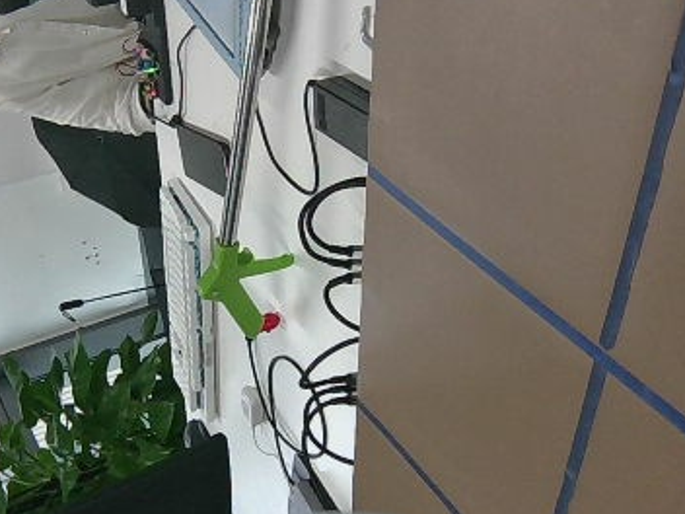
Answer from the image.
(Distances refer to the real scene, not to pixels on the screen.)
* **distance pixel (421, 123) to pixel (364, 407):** 12.1 in.
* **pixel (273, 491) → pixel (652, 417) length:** 36.9 in.
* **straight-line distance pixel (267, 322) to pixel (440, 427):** 17.7 in.
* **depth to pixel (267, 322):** 44.1 in.
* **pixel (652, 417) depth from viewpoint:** 19.7 in.
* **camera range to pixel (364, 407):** 32.0 in.
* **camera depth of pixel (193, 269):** 51.1 in.
